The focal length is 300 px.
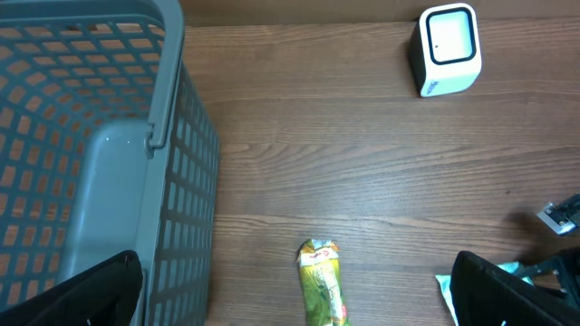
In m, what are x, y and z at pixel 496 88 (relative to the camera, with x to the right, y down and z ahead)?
(0.362, -0.135, 0.518)

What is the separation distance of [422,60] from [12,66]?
57.1 cm

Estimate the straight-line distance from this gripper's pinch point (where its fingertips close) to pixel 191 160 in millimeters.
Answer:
277

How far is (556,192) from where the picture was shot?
460 mm

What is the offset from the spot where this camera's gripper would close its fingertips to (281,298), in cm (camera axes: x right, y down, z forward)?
(-1.6, 17.1, 35.1)

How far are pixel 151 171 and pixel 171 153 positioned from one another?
5.1 cm

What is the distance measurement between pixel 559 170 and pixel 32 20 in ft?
2.404

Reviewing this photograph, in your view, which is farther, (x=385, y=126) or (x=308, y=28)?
(x=308, y=28)

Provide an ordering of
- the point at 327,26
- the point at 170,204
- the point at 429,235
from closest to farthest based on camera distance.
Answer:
the point at 170,204, the point at 429,235, the point at 327,26

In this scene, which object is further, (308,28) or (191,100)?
(308,28)

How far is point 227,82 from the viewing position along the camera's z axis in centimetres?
56.2

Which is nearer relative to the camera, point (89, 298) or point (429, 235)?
point (89, 298)

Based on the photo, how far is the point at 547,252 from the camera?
437 millimetres

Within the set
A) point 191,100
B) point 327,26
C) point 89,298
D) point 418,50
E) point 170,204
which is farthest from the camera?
point 327,26

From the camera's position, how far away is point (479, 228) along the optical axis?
1.487 feet

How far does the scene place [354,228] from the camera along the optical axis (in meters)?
0.467

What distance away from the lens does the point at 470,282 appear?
0.081m

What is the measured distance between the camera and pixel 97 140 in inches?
20.56

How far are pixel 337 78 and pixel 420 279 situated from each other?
36.6cm

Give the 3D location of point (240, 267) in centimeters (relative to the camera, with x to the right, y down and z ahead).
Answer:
(-8.2, 16.4, 46.4)

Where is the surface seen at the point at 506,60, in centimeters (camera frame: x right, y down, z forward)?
(39.1, -19.0, 53.2)

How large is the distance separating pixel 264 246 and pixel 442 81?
39.5cm

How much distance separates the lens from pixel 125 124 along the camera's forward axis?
0.529m

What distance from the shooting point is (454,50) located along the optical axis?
46.6 cm

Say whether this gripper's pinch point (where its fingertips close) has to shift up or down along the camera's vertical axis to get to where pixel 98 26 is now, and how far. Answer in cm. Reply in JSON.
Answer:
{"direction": "up", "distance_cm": 19.0}

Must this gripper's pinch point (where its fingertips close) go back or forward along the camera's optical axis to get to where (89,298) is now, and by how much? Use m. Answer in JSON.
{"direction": "back", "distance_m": 0.023}

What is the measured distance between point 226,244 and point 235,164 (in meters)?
0.136
